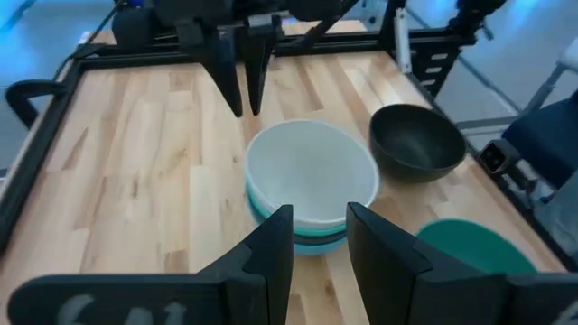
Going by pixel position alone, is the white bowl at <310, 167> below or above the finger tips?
Above
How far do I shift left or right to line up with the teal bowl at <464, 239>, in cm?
Right by 21.0 centimetres
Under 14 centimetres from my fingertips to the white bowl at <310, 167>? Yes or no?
No
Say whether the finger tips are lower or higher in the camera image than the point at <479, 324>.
Higher
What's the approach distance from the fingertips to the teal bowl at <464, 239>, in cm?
22.1 centimetres
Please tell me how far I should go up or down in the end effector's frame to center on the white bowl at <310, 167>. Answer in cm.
Down by 7.2 centimetres
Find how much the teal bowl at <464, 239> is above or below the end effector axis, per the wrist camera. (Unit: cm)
Down by 16.1 centimetres
